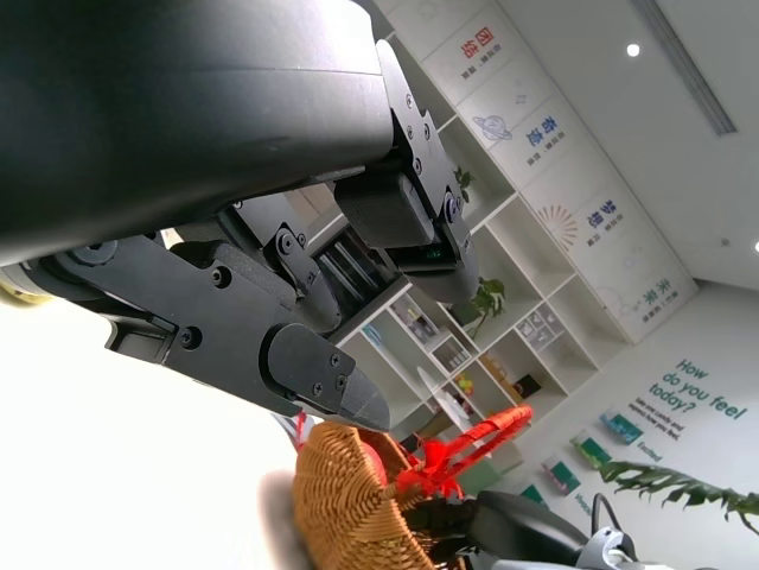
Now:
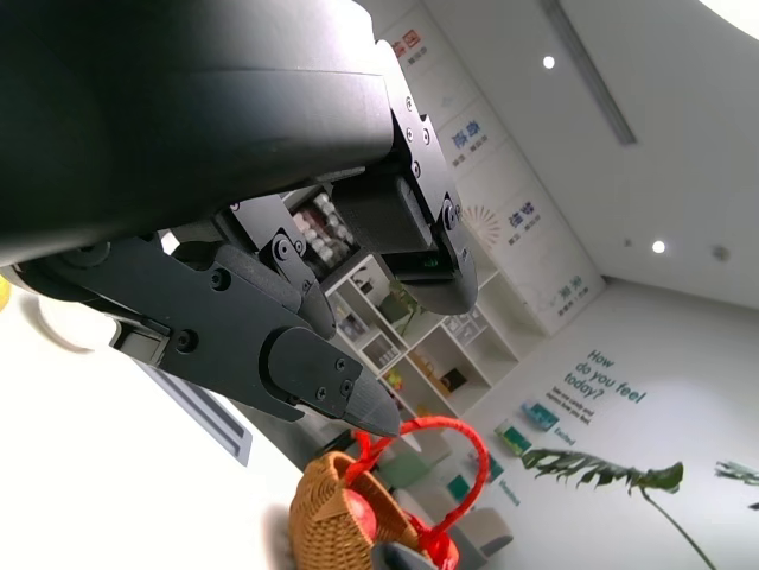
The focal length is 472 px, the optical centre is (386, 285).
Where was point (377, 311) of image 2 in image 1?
[448, 314]
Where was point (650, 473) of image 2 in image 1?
[752, 497]
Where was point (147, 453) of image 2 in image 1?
[212, 425]
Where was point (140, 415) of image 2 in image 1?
[207, 390]
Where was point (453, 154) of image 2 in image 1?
[528, 153]
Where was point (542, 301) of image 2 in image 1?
[624, 305]
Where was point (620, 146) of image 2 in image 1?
[716, 137]
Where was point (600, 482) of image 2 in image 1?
[690, 502]
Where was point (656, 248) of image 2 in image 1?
[757, 248]
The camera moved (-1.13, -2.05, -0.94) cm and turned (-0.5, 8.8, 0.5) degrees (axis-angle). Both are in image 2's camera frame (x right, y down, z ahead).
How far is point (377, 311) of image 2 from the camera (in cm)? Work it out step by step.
In image 1: (448, 314)
Lens distortion: small
Corrected for the turn = (448, 314) rotated by (0.5, -8.8, -0.5) degrees = (375, 309)
Shift in x = 375 - 377 = -2 px, too small to triangulate
Estimated depth: about 367.9 cm
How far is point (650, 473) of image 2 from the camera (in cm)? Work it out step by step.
In image 1: (752, 497)
Lens distortion: small
Corrected for the turn = (752, 497) rotated by (0.5, -8.8, -0.5) degrees = (648, 469)
Shift in y = 469 - 473 = -4 px, too small to triangulate
Estimated depth: about 177.8 cm
